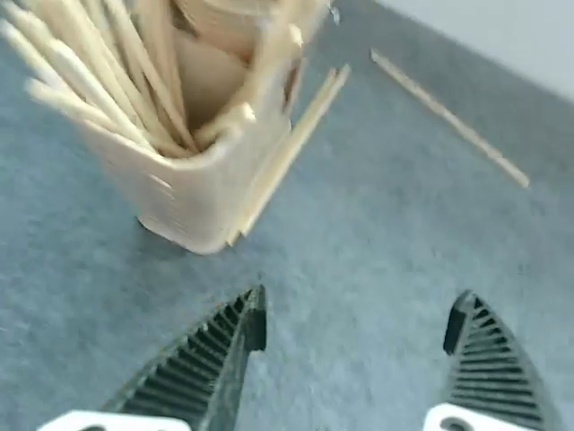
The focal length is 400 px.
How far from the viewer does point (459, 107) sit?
402 mm

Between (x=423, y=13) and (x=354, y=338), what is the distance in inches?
13.34

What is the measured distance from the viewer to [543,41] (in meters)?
0.392

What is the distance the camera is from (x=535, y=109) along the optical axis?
0.420 meters

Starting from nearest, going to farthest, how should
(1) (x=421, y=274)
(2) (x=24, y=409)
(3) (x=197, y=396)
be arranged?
(3) (x=197, y=396) < (2) (x=24, y=409) < (1) (x=421, y=274)

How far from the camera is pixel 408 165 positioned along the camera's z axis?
36.9 centimetres

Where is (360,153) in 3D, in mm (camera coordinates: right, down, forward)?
(57, -56, 367)

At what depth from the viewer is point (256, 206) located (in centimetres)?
32.8

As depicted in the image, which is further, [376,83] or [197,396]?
[376,83]

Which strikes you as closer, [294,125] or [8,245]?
[8,245]

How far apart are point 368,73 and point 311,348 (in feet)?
0.877

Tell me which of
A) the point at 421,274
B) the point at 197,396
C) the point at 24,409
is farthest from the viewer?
the point at 421,274

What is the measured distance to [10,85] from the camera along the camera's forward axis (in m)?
0.332

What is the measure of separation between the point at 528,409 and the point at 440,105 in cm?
36.7

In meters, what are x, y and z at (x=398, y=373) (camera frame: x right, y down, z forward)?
(0.074, 0.117, 0.300)

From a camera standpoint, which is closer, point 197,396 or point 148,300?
point 197,396

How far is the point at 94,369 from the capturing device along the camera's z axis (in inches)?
10.64

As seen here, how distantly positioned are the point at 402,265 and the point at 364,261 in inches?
1.25

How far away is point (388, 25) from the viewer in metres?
0.426

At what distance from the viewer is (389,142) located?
377 mm

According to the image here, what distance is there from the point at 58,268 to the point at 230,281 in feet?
0.395

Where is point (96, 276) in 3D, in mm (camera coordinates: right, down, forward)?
(-145, 43, 291)

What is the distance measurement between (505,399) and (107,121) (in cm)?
16.7
